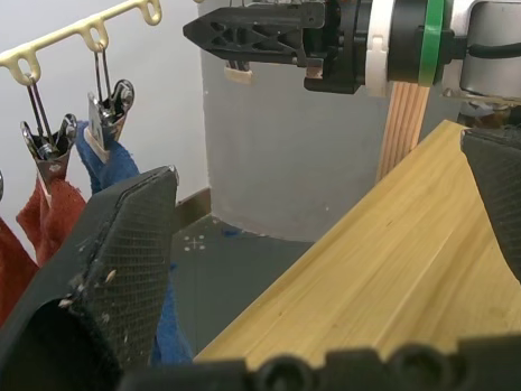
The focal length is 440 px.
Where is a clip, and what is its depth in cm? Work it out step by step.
Location: (105, 112)
Edge pixels: (88, 101), (130, 108)
Apparent size = sqrt((130 - 88)**2 + (108 - 101)**2) = 43 px
Physical size ~ 1.9 cm
Distance = focal length * physical size / apparent size = 440 * 1.9 / 43 = 19.4 cm
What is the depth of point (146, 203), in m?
0.09
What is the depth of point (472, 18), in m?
0.21
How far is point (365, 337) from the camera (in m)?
0.33
